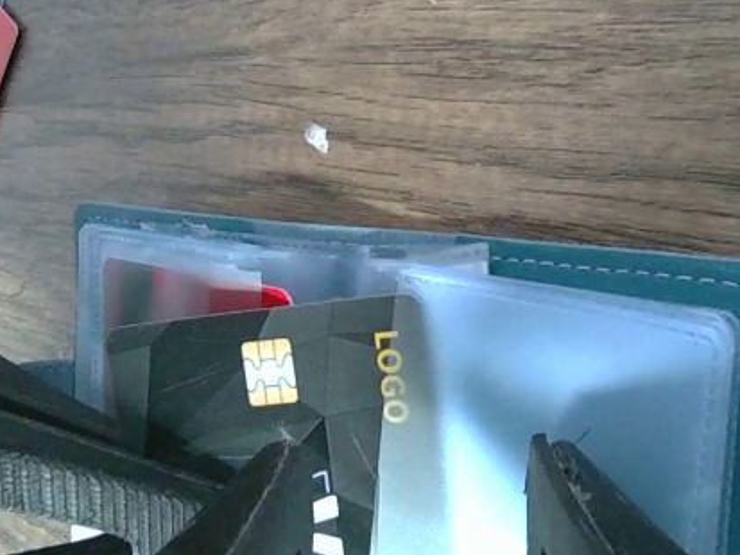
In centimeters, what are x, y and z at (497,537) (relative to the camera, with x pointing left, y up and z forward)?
(-1.9, -3.8, 10.4)

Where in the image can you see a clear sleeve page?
[554, 392]

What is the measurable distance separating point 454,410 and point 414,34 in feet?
0.221

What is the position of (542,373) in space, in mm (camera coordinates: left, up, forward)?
(-25, -14, 99)

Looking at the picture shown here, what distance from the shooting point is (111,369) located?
4.97 inches

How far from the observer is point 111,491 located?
0.371 feet

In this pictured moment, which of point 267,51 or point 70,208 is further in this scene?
point 70,208

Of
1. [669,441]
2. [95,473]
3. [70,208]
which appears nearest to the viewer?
[669,441]

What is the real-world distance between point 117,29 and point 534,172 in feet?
0.410

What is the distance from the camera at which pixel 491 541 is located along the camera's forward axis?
0.343ft

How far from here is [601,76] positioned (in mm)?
105

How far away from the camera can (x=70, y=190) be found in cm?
19.6

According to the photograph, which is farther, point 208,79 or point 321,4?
point 208,79

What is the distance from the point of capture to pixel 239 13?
0.153 meters

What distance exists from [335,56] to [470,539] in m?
0.091

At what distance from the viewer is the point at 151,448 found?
0.125 m

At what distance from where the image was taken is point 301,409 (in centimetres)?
11.9

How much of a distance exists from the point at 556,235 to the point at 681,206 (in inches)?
0.78
